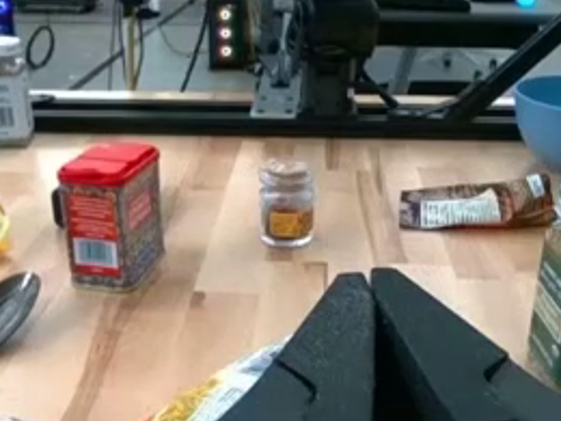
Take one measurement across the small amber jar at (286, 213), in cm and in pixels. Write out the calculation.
Actual span ≈ 6.4 cm
Edge pixels: (286, 160), (286, 247)
Span in the image = 247 - 160 = 87 px
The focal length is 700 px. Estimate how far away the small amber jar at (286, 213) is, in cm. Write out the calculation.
Distance from the camera = focal length × actual span / span in the image = 700 × 6.4 / 87 = 51.5 cm
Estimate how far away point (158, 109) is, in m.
0.809
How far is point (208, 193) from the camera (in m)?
0.614
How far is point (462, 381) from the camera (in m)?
0.070
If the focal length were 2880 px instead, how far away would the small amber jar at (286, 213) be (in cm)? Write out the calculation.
Distance from the camera = focal length × actual span / span in the image = 2880 × 6.4 / 87 = 211.9 cm
